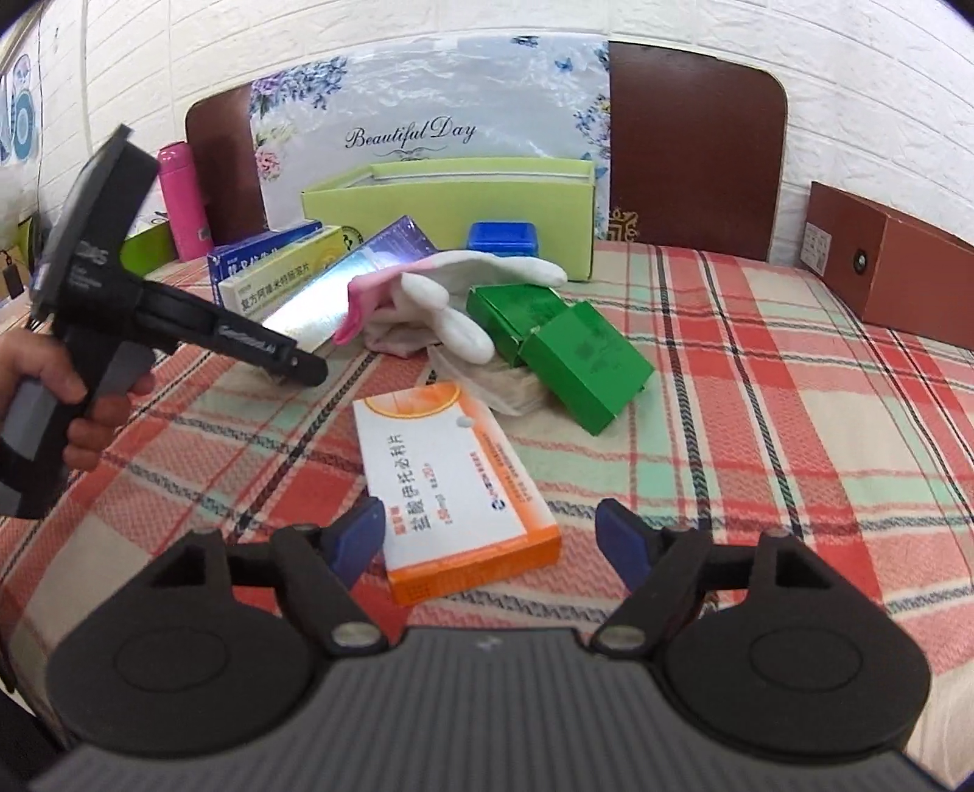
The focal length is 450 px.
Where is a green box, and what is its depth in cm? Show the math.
Location: (579, 356)
Endpoints: (545, 323), (626, 405)
Size in the image = sqrt((626 - 545)**2 + (405 - 323)**2) = 115 px
Actual size ~ 6.1 cm
Distance from the camera = focal length * actual size / size in the image = 450 * 6.1 / 115 = 23.9 cm
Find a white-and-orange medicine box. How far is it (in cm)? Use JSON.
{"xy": [468, 518], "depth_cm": 16.1}
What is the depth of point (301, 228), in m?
0.331
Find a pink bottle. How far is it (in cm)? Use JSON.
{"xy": [177, 172], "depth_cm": 49.2}
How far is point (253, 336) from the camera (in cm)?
18.2
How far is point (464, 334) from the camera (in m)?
0.243
